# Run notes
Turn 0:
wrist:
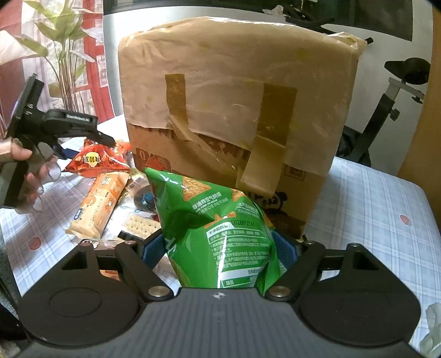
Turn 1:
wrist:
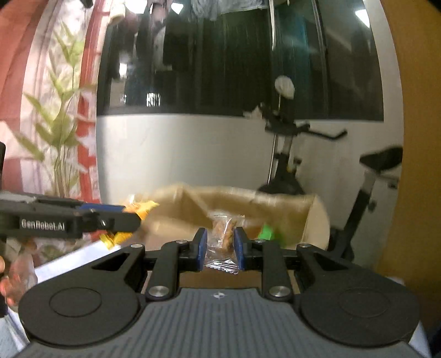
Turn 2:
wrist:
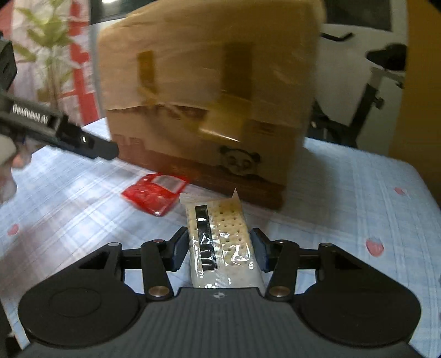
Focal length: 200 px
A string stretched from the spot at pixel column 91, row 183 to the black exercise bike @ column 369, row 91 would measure 0.99 meters.
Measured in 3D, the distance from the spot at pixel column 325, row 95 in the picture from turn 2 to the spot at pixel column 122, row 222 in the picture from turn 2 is 1.36 meters.
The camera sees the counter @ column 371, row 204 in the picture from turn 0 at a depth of 0.28 meters.
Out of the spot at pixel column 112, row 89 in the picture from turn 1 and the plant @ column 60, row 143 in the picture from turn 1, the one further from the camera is the spot at pixel column 112, row 89 in the picture from turn 1.
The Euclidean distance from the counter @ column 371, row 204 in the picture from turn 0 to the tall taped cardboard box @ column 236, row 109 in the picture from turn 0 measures 0.29 meters.
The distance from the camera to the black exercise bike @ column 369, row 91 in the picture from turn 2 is 0.63 meters.
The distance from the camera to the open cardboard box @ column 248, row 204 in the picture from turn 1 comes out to 0.40 meters.
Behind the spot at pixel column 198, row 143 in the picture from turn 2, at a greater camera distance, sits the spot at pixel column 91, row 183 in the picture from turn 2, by 0.05 meters.
